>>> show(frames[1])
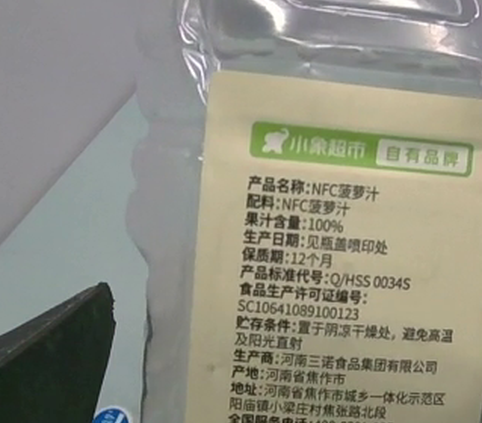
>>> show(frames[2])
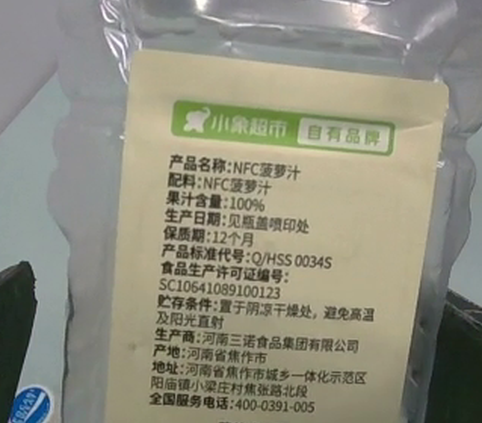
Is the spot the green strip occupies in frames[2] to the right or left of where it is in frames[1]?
left

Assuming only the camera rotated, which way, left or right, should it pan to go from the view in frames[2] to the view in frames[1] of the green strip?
left

